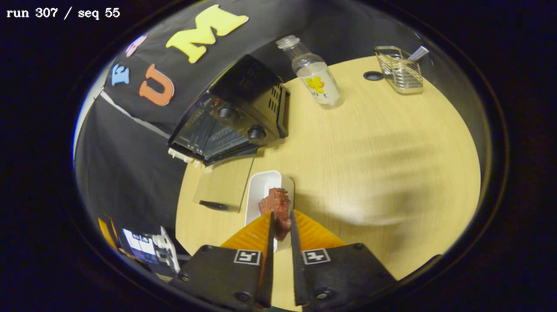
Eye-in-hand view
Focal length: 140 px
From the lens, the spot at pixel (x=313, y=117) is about 29.3 centimeters away.
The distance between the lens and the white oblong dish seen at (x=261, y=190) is 25.4 centimeters.
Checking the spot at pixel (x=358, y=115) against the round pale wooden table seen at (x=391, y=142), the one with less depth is the round pale wooden table seen at (x=391, y=142).
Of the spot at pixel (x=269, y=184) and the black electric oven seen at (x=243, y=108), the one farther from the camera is the spot at pixel (x=269, y=184).
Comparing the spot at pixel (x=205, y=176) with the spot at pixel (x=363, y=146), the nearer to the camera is the spot at pixel (x=363, y=146).
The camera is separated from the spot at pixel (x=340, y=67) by 31.1 centimeters.
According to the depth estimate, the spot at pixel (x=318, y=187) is 21.7 centimeters from the camera.
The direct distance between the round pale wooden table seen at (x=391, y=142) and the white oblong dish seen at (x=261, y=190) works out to 24.8 centimeters.
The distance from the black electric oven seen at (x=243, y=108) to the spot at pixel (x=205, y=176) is 40.6 centimeters.
